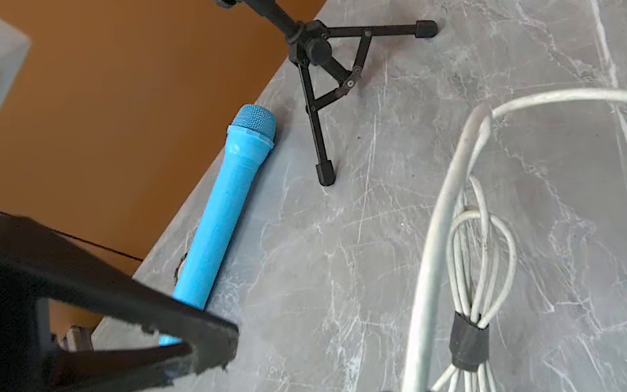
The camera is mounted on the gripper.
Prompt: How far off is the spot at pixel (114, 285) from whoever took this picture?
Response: 6.7 in

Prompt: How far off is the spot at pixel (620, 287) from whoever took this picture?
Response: 10.0 in

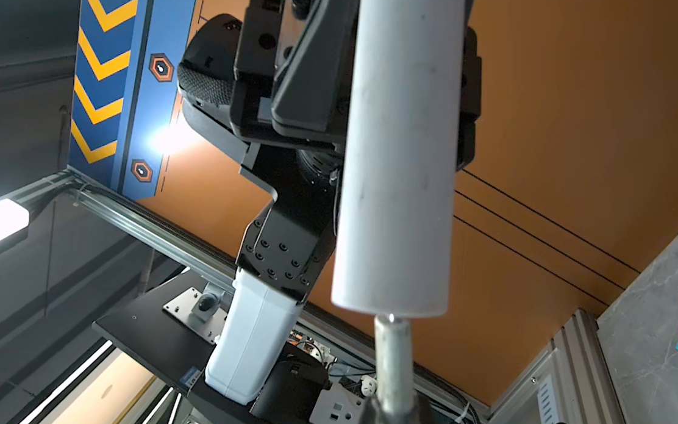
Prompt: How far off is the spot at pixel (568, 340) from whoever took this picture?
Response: 25.1 in

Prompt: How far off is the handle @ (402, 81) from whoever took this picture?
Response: 3.2 in

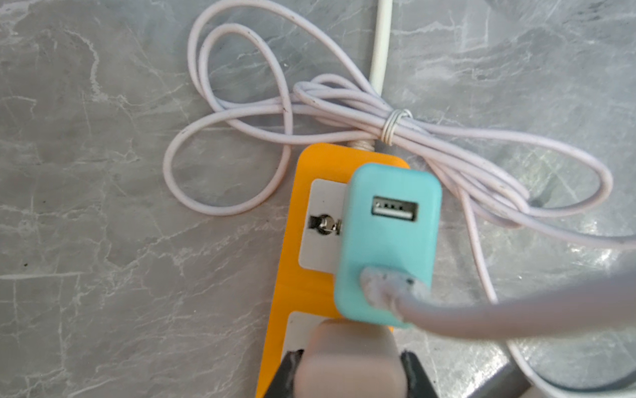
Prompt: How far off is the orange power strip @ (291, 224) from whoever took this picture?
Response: 5.5 in

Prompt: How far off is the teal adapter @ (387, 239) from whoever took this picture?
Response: 3.7 in

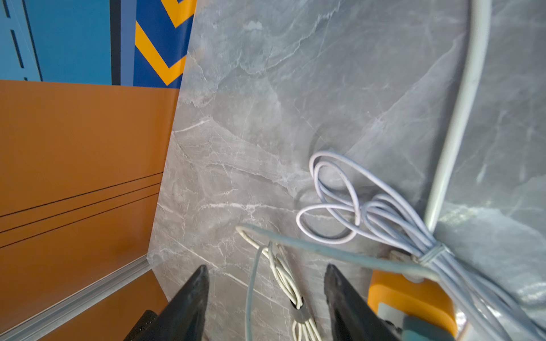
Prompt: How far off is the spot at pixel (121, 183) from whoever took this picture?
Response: 15.5 in

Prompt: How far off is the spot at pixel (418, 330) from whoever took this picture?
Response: 4.7 in

